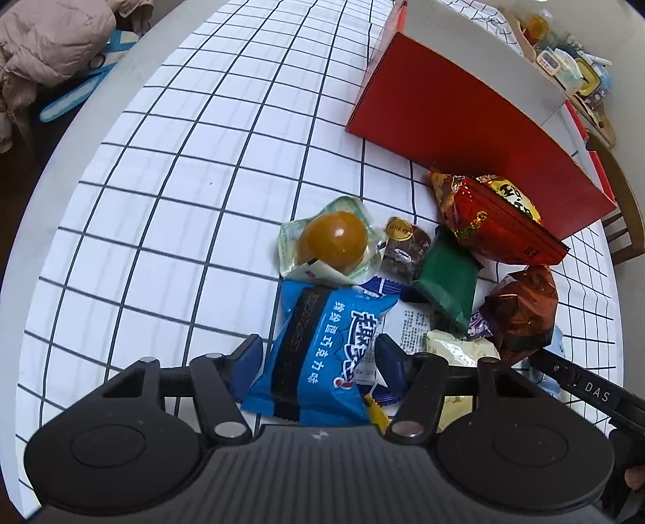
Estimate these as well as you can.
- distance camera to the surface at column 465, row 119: 19 centimeters
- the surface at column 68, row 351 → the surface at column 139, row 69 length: 27 centimeters
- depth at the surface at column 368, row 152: 25 centimeters
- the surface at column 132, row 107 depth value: 20 centimeters
